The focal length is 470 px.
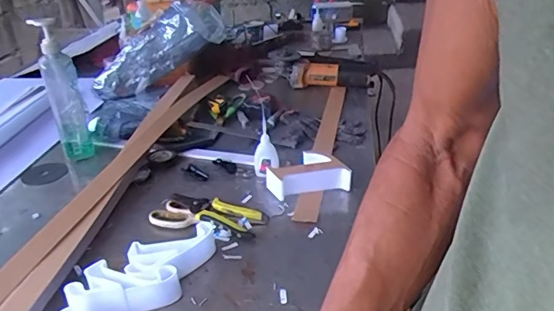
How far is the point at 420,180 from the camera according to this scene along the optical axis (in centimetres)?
37.1

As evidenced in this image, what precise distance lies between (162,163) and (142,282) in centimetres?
39.3

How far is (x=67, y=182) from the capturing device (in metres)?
0.90

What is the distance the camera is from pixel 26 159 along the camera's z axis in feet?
3.44

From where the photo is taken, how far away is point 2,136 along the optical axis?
1.02 meters

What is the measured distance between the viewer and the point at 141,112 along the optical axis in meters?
1.15

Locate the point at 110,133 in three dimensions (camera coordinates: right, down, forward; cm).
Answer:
(-36.9, -4.9, 101.4)

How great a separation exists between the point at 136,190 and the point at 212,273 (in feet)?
0.94

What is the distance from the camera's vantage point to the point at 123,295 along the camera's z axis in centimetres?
56.3

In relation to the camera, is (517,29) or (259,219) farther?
(259,219)

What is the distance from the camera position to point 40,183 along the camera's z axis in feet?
2.92

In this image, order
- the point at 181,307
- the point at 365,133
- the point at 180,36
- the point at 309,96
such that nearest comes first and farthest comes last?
the point at 181,307 < the point at 365,133 < the point at 180,36 < the point at 309,96

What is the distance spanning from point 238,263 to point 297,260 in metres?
0.08

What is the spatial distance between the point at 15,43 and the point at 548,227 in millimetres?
2871

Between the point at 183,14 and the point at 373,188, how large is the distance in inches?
39.61

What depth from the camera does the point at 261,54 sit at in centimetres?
160.3

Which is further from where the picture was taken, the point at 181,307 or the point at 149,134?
the point at 149,134

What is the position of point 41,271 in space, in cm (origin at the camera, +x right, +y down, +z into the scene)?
(-32.8, 16.2, 62.7)

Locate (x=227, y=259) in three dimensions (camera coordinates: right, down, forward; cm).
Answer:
(-7.3, 15.1, 67.3)

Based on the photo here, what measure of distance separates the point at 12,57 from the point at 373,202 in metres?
2.69

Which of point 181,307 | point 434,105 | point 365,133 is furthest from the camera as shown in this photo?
point 365,133

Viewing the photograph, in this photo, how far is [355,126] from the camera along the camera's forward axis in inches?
41.79

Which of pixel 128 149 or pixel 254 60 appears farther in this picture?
pixel 254 60
